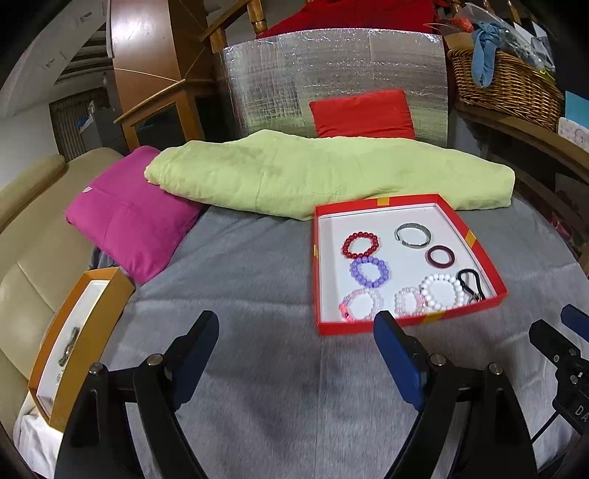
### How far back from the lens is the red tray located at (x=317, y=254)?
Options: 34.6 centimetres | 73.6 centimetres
34.6 centimetres

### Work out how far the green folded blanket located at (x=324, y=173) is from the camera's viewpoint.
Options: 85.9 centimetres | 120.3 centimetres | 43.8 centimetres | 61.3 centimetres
43.8 centimetres

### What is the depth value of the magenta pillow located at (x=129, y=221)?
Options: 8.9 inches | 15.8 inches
15.8 inches

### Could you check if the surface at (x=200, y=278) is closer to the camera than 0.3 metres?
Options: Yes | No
No

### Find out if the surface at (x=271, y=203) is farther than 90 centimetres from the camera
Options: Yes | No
No

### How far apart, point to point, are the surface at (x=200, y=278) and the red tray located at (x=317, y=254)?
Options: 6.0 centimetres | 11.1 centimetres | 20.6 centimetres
20.6 centimetres

